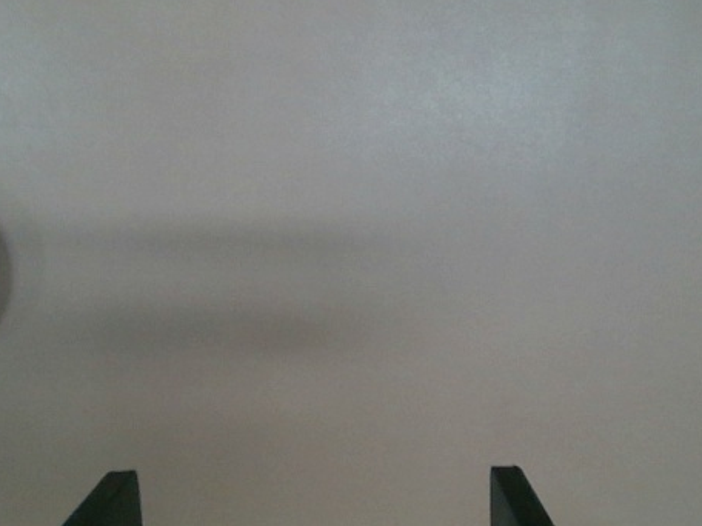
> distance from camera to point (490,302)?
I'd say 60.6 cm.
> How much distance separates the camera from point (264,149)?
I'd estimate 58.8 cm.
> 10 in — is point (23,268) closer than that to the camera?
no
